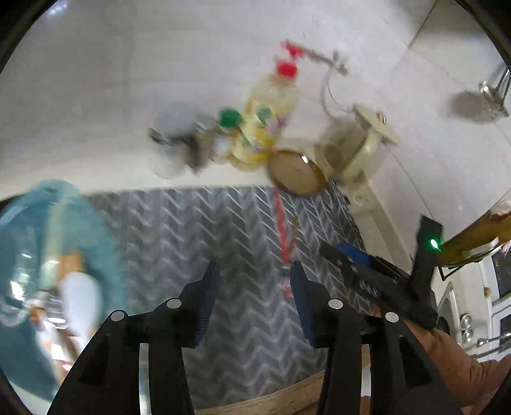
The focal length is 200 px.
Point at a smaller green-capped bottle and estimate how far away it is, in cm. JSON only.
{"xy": [228, 128], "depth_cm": 33.9}
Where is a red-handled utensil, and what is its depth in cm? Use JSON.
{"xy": [283, 230], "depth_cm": 36.3}
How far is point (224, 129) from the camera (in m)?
0.339
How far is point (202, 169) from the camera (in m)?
0.385
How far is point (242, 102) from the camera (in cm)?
35.8
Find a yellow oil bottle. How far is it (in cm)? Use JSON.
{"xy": [271, 109], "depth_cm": 29.0}
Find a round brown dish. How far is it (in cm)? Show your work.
Position in the image: (295, 172)
Endpoints: (269, 159), (324, 189)
Apparent size = sqrt((324 - 269)^2 + (189 - 159)^2) = 63 px
Physical size ≈ 13.9 cm
Depth = focal length * physical size / apparent size = 200 * 13.9 / 63 = 44.1 cm
